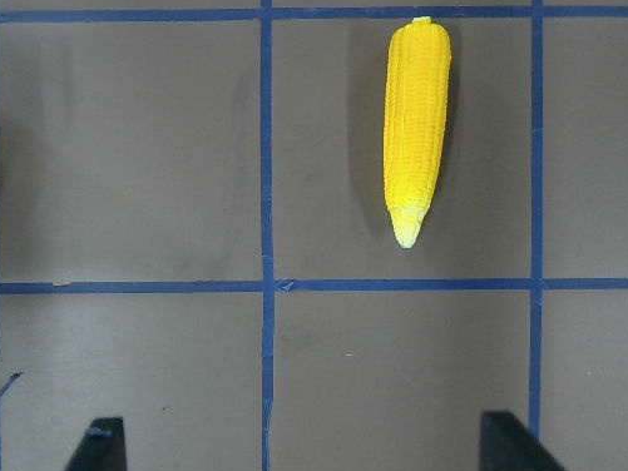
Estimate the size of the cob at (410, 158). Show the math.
True size ≈ 18.7 cm
Endpoints: (403, 247), (422, 17)
Apparent size = √((422 − 403)² + (247 − 17)²) = 231 px
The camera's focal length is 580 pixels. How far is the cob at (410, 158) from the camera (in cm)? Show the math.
Distance = focal length × true size / apparent size = 580 × 18.7 / 231 = 47.0 cm
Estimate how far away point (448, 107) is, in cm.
51.0
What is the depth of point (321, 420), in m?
0.521
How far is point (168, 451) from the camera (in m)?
0.523
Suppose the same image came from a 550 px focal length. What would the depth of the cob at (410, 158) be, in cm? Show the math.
Distance = focal length × true size / apparent size = 550 × 18.7 / 231 = 44.5 cm
